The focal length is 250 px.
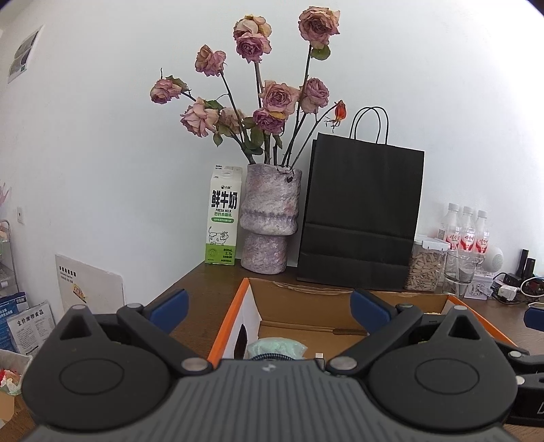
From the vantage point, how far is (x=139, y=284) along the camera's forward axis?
0.755 metres

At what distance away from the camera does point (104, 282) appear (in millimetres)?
777

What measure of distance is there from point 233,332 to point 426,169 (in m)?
0.637

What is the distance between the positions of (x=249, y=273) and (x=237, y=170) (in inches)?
9.59

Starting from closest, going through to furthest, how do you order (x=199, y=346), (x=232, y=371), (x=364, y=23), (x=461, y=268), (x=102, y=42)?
(x=232, y=371) → (x=199, y=346) → (x=461, y=268) → (x=364, y=23) → (x=102, y=42)

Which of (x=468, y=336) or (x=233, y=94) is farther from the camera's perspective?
(x=233, y=94)

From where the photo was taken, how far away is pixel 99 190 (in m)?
0.727

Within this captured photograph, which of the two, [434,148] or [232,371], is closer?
[232,371]

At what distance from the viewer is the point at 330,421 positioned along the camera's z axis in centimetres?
3.9

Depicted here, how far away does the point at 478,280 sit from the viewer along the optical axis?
1.552 ft

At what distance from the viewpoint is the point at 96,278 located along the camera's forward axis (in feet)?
2.560

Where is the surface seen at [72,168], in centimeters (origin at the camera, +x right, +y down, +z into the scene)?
(-75.1, -22.7, 73.3)

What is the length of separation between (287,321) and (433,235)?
51.4cm

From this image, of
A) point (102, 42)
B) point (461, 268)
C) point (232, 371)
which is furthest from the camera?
point (102, 42)

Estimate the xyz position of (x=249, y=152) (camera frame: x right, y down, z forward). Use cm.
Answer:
(-4.3, -16.0, 52.4)

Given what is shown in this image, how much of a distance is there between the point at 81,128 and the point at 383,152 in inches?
39.39

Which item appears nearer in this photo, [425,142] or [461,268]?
[461,268]

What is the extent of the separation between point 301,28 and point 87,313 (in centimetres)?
45.3

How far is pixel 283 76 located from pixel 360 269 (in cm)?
52.7

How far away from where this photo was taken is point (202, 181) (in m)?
0.672

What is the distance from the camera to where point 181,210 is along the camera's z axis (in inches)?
27.30

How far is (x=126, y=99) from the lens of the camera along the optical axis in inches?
26.12

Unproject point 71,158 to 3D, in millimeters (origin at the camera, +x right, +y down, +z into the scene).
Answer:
(-764, -265, 729)
